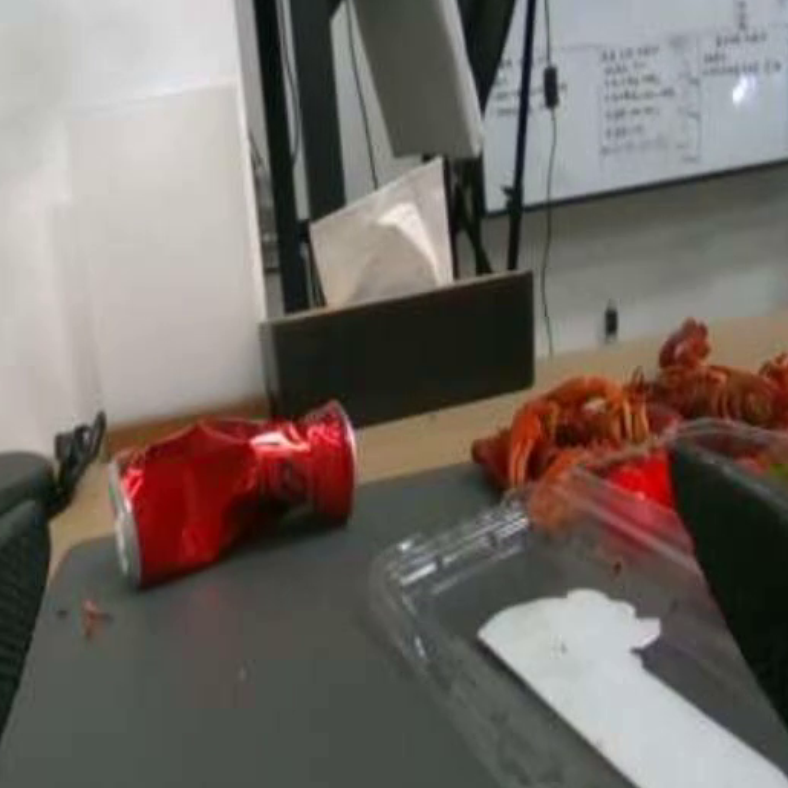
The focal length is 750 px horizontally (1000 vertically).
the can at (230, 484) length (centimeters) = 13.8
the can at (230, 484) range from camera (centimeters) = 41.1
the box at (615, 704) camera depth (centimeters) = 25.3
